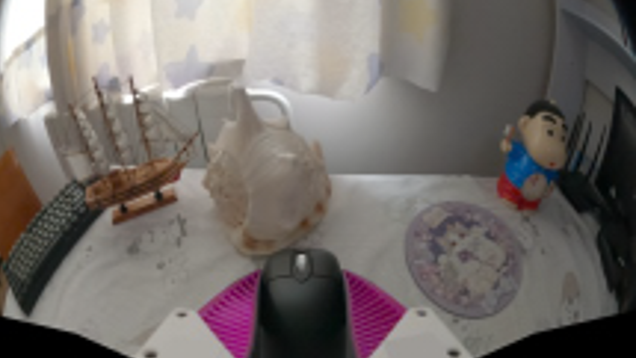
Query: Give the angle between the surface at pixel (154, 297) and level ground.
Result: ~0°
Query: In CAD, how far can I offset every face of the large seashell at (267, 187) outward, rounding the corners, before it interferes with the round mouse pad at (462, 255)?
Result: ~126 millimeters
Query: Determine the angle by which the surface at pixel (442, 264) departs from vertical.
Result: ~89°
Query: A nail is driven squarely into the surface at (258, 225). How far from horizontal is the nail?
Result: ~12°
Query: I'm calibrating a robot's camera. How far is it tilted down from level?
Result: ~38°
